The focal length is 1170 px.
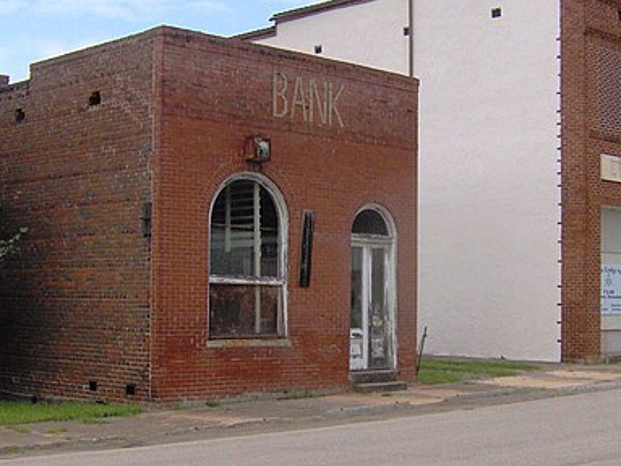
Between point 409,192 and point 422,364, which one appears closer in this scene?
point 409,192

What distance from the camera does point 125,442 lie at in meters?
14.3

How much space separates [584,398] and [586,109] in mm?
8758

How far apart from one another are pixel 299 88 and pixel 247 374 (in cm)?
474

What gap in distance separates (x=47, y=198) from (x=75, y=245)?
1182 mm

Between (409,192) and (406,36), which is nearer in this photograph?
(409,192)

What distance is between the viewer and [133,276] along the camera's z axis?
1776 cm

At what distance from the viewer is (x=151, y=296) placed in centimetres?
1737

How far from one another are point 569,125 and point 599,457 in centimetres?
1491

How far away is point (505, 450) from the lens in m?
12.3

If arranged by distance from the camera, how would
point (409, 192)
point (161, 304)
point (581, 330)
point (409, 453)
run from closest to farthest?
point (409, 453) → point (161, 304) → point (409, 192) → point (581, 330)

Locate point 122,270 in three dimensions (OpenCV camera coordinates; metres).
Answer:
(-2.86, 0.57, 17.98)

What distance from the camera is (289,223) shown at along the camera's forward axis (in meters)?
19.0

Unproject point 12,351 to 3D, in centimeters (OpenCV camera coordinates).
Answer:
(-514, 204, 2050)

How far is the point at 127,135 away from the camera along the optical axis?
1803 centimetres

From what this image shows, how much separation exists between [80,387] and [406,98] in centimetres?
760

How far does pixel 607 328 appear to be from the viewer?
26466mm

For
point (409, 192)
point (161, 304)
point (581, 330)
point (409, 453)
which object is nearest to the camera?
point (409, 453)

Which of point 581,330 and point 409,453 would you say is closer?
point 409,453

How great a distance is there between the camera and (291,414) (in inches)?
655

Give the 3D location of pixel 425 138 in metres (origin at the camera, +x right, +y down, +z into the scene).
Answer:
(2.83, -2.32, 28.57)

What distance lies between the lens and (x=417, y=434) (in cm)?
1406

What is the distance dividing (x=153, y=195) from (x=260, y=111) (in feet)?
7.86
